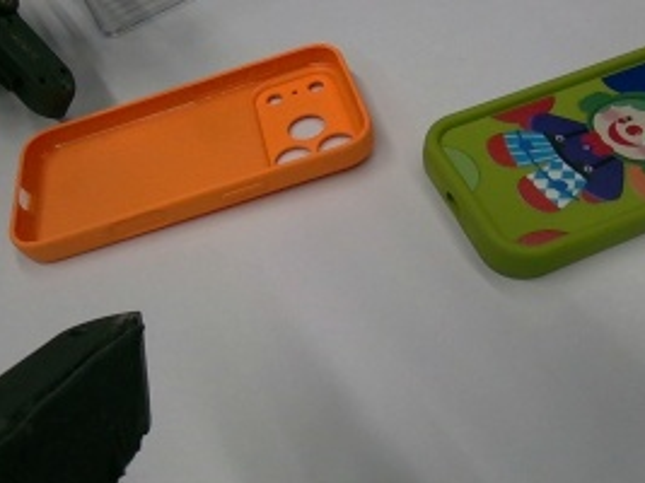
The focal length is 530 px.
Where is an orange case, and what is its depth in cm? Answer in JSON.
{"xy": [250, 131], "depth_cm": 23.6}
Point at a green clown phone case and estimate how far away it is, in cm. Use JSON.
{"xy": [576, 163], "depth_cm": 18.8}
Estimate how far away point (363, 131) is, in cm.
21.1
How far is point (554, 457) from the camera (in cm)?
14.7
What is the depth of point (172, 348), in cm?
18.5
